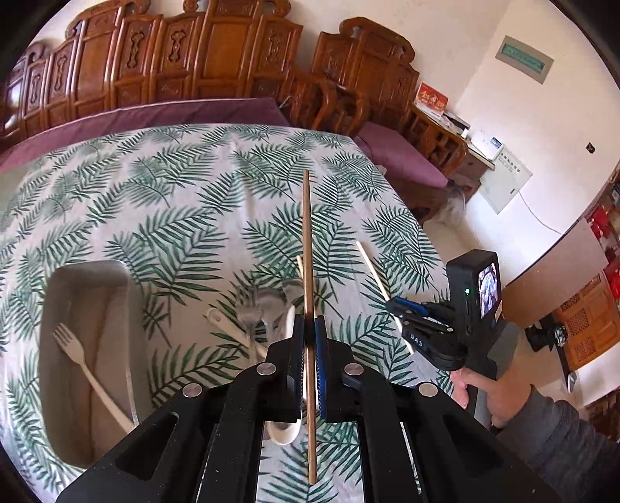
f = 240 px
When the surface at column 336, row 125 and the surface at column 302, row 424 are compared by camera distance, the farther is the surface at column 336, row 125.
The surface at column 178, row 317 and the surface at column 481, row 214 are 188.2 cm apart.
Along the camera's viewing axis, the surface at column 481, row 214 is 140.1 cm out.
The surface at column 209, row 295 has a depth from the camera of 25.7 cm.
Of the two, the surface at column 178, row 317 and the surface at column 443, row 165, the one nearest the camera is the surface at column 178, row 317.
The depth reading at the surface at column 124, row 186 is 30.5 cm.
